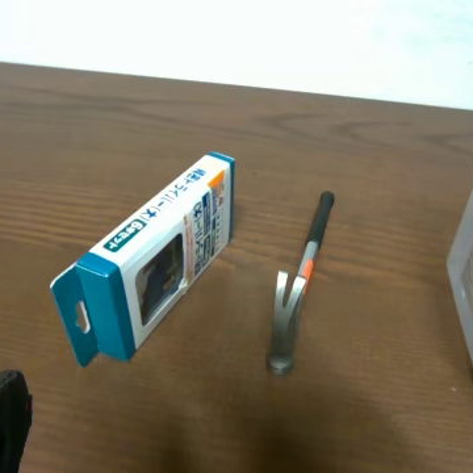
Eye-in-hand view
* **the blue-and-white box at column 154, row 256 lateral position vs fingertips (metres):** 0.06 to the left
* **fingertip advance needed to reach the small hammer (metres):** 0.13
* **the small hammer L/R of the fingertips:** right
* **the blue-and-white box along-axis offset from the gripper tips (metres):** 0.14
